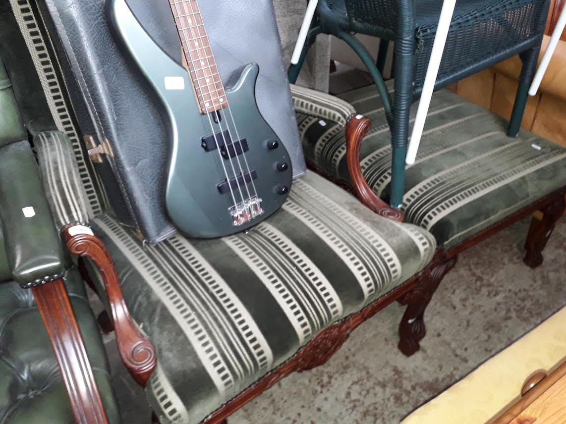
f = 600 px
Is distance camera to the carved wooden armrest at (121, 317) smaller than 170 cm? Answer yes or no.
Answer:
Yes.
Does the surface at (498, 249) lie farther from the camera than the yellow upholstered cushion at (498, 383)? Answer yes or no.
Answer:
Yes.
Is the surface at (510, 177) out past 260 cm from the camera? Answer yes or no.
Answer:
No.
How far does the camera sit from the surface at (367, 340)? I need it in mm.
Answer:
Close to 1680 mm.
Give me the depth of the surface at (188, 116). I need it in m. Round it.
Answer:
It's roughly 1.16 m from the lens.
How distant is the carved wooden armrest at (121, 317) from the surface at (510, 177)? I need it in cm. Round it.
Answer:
99 cm
